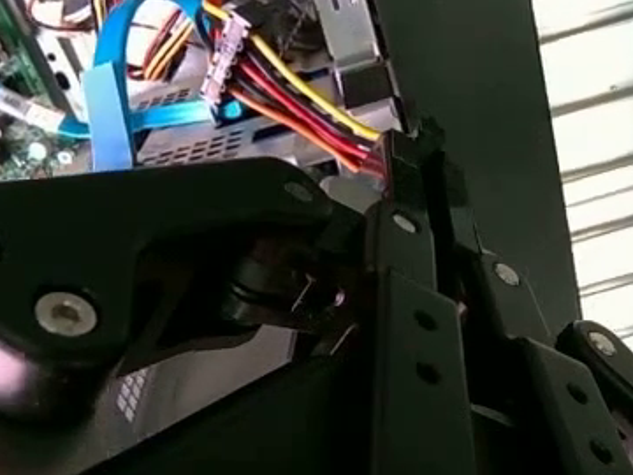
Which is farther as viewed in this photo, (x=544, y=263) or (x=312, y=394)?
(x=544, y=263)

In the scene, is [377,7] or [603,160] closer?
[377,7]

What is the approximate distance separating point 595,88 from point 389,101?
0.710 ft

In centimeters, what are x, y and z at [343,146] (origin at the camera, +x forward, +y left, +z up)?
(19.3, -0.8, 2.5)

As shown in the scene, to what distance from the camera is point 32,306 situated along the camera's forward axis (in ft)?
0.24

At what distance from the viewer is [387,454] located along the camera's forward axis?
6.9cm

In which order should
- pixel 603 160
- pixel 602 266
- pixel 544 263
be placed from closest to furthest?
pixel 544 263, pixel 603 160, pixel 602 266

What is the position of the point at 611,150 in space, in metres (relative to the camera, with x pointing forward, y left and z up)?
(0.364, -0.158, 0.047)

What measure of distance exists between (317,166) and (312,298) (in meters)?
0.10

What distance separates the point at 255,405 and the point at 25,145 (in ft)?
0.98

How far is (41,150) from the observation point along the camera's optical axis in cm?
33.7

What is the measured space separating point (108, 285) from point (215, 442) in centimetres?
2.1

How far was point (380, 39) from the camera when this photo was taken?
0.17 m

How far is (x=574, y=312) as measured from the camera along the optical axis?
202 millimetres

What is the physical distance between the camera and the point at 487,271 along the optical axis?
120 millimetres

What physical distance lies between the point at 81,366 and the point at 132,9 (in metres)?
0.12

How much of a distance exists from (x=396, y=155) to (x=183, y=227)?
62 mm

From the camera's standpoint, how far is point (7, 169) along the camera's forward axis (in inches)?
13.57

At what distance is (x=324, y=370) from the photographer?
8.9 centimetres

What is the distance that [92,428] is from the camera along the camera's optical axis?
3.06 inches

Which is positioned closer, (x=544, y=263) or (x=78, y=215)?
(x=78, y=215)

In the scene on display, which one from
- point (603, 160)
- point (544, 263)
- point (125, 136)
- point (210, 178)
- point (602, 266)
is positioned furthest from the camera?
point (602, 266)

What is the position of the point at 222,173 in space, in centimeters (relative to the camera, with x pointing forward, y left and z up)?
(10.7, 1.4, 1.0)
